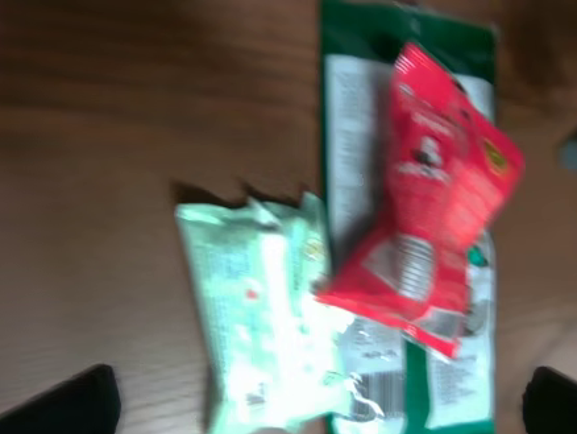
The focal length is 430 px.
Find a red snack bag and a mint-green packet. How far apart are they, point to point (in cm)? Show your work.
Red snack bag: pixel (453, 162), depth ≈ 23.1 cm
Mint-green packet: pixel (254, 244), depth ≈ 22.1 cm
Gap across the image ≈ 11.5 cm
Depth gap = 23.1 - 22.1 = 1.0 cm
Distance = sqrt(gap across the image^2 + depth gap^2) = sqrt(11.5^2 + 1.0^2) = 11.5 cm
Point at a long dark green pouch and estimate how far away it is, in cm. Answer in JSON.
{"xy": [422, 410], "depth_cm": 28.2}
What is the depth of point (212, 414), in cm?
23.8
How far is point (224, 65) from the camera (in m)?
0.240
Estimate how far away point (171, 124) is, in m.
0.229
